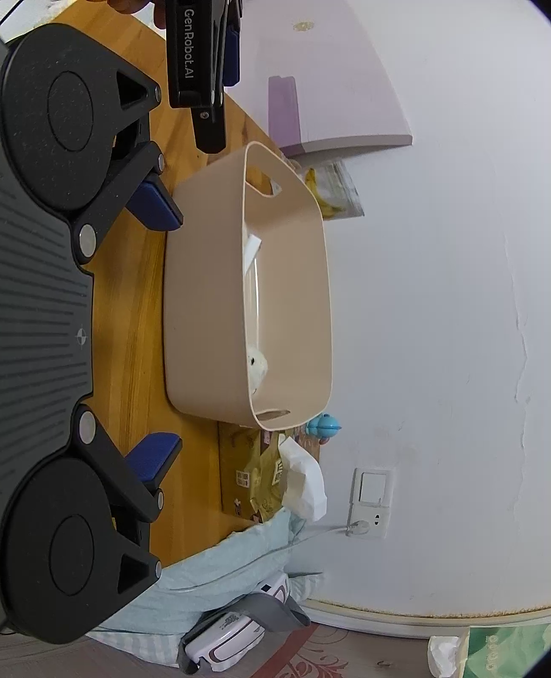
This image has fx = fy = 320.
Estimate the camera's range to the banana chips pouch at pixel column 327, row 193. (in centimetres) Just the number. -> 51.5
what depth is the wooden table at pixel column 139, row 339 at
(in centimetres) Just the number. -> 30.0
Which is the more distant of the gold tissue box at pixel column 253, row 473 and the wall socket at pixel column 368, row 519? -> wall socket
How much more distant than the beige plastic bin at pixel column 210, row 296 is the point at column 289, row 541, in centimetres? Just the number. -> 24.1
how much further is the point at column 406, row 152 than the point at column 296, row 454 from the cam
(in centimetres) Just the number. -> 26.6
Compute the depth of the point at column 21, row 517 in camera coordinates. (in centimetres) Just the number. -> 3.5
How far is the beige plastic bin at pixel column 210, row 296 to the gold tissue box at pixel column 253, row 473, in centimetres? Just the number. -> 21.4
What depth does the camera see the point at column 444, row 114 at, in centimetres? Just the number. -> 57.8
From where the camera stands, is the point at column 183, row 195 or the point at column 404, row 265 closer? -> point at column 183, row 195
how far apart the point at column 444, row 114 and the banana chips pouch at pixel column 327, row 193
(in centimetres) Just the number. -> 52.3
